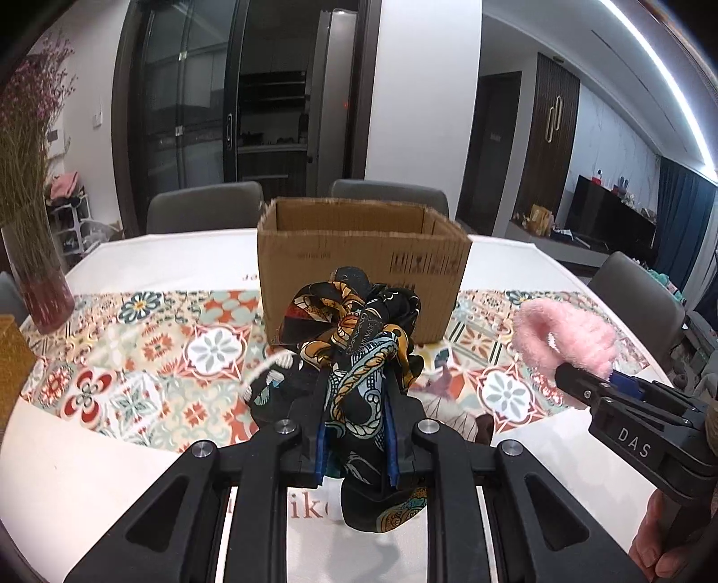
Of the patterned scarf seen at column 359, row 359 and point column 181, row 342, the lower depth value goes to the patterned scarf seen at column 359, row 359.
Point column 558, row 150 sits 1.92m from the camera.
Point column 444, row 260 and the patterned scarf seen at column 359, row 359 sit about 0.22m from each other.
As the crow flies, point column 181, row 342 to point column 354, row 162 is 1.32m.
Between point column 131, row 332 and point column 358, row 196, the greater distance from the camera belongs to point column 358, row 196.
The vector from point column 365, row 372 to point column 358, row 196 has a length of 0.72m.
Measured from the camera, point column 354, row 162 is 1.33m away.
